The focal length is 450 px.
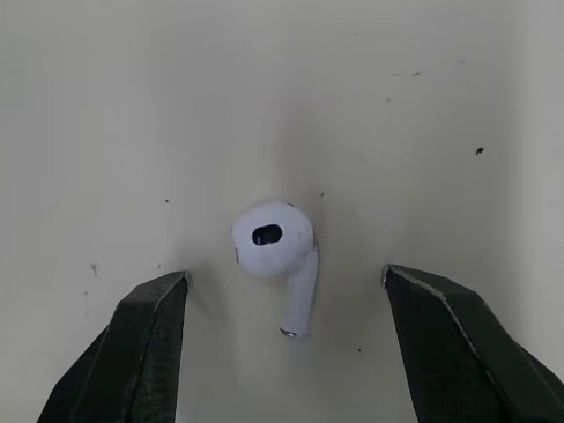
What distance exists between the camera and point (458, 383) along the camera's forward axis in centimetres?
7.0

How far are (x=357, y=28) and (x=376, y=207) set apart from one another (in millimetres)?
38

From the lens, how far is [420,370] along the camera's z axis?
84mm

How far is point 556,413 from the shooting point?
6.2cm

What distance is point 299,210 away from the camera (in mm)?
99

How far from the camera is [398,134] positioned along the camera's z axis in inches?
3.94

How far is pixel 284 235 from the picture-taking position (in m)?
0.095

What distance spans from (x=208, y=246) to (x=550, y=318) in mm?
80

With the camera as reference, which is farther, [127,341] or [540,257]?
[540,257]

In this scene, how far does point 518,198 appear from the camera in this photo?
0.335 ft

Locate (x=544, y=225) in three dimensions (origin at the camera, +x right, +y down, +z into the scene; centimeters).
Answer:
(5.8, 0.3, 10.3)

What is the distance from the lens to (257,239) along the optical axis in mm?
97

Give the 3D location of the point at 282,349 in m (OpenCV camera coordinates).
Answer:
(0.000, 0.033, 0.106)

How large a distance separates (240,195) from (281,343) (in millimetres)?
36

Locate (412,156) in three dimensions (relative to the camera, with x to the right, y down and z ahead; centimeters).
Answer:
(2.8, -1.2, 10.1)

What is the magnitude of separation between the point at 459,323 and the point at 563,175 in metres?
0.052

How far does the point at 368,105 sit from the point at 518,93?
3.1cm

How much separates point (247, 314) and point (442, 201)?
0.051 meters

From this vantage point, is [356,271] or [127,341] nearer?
[127,341]

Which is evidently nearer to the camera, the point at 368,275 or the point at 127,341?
the point at 127,341

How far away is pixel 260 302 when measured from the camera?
10.5 cm
